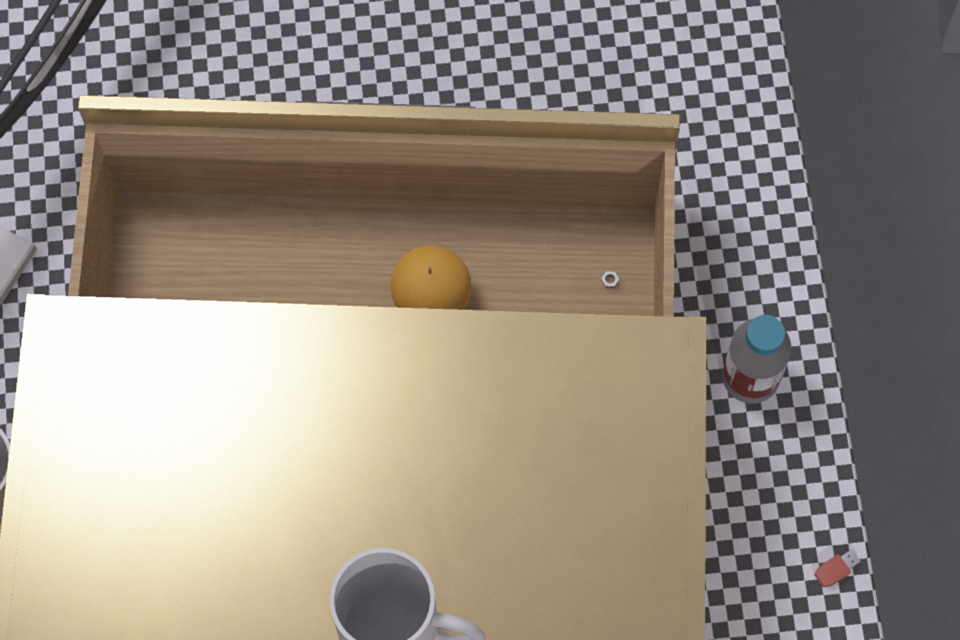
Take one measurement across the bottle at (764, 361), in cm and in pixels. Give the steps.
Physical size ≈ 4.7 cm
Endpoints: (729, 349), (785, 368)
Size in pixels = √((785 − 729)² + (368 − 349)²) = 59 px
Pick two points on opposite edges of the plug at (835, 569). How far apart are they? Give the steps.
Physical size ≈ 3.8 cm
Endpoints: (819, 580), (856, 555)
Size in pixels = √((856 − 819)² + (580 − 555)²) = 45 px
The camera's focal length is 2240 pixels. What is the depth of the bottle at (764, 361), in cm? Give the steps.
Depth = focal length × physical size ÷ size in pixels = 2240 × 4.7 ÷ 59 = 178.4 cm
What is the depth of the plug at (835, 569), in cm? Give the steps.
Depth = focal length × physical size ÷ size in pixels = 2240 × 3.8 ÷ 45 = 189.2 cm
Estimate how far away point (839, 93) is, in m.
2.856
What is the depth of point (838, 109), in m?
2.848
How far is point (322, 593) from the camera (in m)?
1.651
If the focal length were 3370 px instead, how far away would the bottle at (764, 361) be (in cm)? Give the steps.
Depth = focal length × physical size ÷ size in pixels = 3370 × 4.7 ÷ 59 = 268.5 cm
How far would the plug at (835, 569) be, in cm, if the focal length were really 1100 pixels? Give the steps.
Depth = focal length × physical size ÷ size in pixels = 1100 × 3.8 ÷ 45 = 92.9 cm
